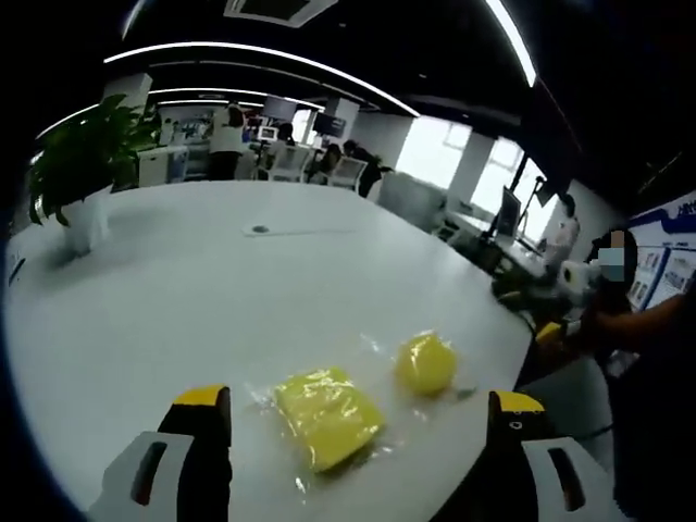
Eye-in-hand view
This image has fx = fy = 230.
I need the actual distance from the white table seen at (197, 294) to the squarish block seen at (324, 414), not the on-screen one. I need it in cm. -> 25.1 centimeters
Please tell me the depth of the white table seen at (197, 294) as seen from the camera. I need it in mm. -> 274 millimeters
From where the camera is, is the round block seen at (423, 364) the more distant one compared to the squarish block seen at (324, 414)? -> yes
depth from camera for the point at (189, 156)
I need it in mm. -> 1915 millimeters
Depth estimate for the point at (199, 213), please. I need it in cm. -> 48.1 centimeters
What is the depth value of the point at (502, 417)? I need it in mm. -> 72 millimeters
